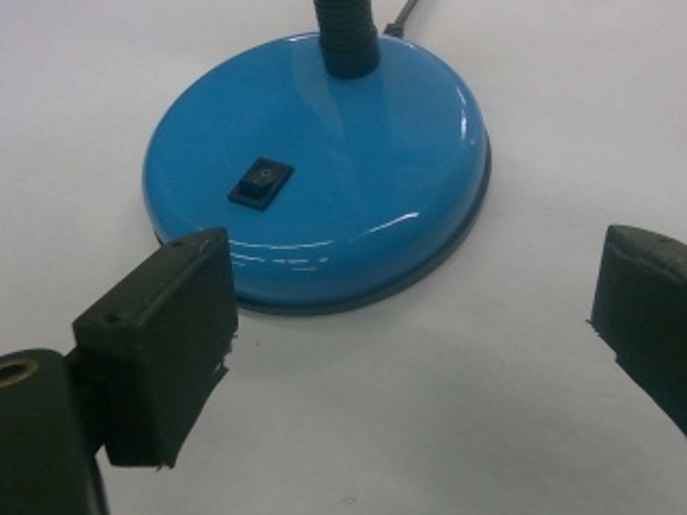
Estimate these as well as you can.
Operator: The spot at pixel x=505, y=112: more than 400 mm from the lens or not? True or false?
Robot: False
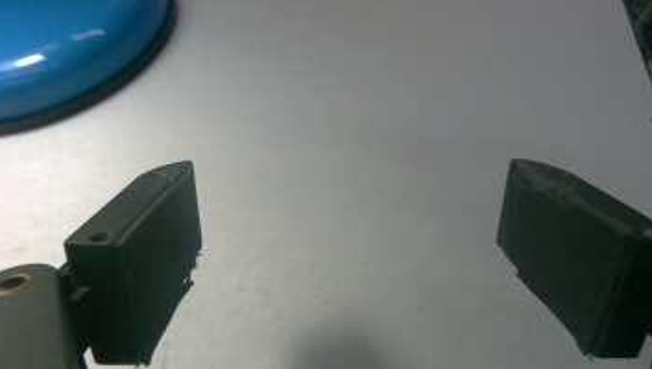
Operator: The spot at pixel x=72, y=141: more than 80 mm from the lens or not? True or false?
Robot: True
